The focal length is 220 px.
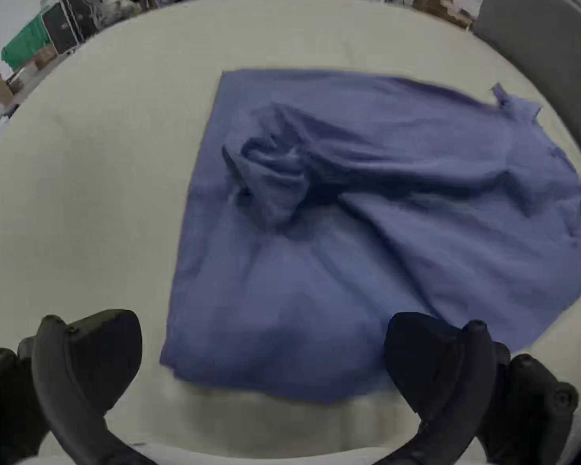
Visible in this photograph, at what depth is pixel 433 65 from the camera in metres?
0.264

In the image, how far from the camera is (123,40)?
35.0cm

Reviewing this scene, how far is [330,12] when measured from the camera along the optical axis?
1.199 feet

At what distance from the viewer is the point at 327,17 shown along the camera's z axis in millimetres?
335

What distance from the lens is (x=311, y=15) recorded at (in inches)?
13.52
